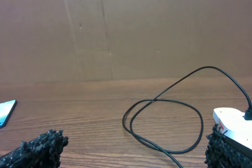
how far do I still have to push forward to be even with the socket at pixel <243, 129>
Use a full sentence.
The gripper's remaining advance to be level with the socket at pixel <243, 129> is 14.1 cm.
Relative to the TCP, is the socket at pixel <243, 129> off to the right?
Yes
